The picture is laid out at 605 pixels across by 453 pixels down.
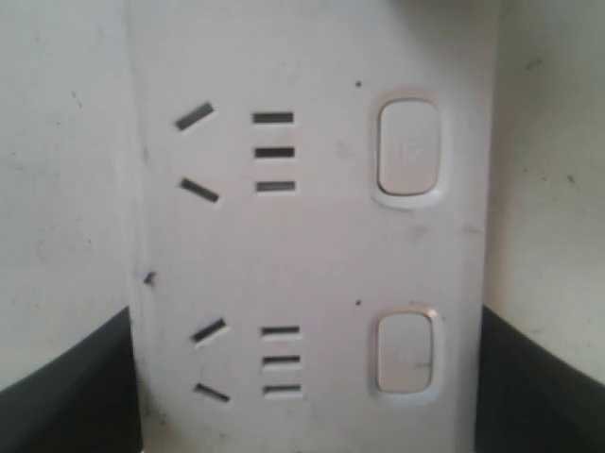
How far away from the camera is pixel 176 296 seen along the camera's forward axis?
3.17 inches

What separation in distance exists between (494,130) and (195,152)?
7.0cm

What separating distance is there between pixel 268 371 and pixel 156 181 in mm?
40

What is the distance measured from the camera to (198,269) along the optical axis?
0.261 feet

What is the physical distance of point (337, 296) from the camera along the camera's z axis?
0.079 m

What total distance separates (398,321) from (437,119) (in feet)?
0.113

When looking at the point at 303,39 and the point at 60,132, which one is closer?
the point at 303,39

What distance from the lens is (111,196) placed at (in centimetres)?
11.2

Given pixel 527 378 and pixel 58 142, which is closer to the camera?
pixel 527 378

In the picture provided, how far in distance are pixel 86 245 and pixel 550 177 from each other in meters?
0.111

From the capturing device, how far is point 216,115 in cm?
7.7

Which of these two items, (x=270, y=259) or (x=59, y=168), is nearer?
(x=270, y=259)

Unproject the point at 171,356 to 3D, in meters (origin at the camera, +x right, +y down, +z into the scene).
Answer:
(-0.023, 0.026, 0.082)

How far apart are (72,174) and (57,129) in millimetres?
10

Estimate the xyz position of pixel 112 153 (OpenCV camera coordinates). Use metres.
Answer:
(-0.044, -0.012, 0.110)

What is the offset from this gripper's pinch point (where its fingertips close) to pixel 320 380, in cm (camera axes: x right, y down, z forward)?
(0.2, -0.1, -3.7)

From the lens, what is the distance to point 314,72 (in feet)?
0.248

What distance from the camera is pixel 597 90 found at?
0.106 metres

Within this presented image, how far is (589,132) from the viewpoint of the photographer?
4.23 inches

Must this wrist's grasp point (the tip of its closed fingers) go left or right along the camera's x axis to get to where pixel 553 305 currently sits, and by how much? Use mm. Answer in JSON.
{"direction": "right", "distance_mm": 60}

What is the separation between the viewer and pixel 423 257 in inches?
3.03

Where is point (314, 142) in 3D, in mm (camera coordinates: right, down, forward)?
(2, -11, 77)

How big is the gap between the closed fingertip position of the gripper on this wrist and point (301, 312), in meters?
0.040
